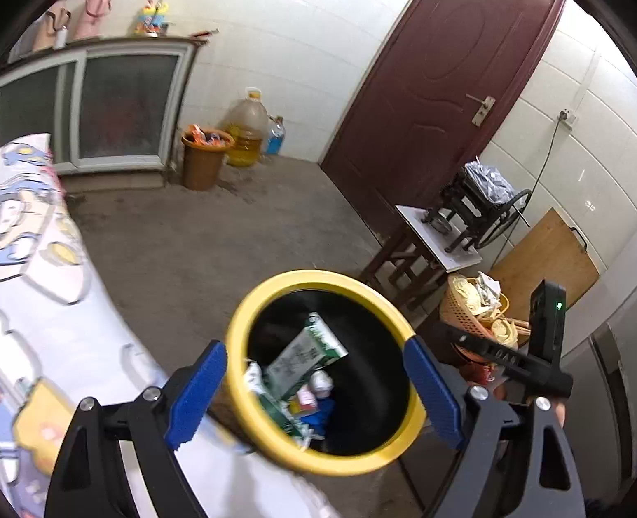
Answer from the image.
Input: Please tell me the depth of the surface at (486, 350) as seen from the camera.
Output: 18.4 centimetres or so.
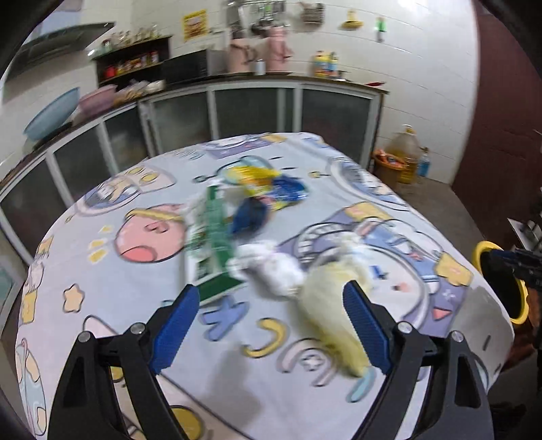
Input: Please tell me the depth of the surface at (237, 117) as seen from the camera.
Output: 121.6 centimetres or so.
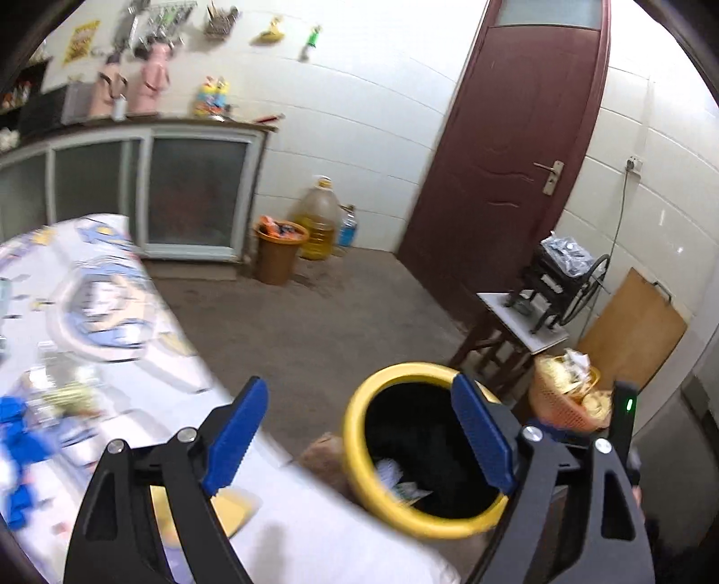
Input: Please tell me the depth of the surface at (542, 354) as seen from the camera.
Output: 79.9 centimetres or so.
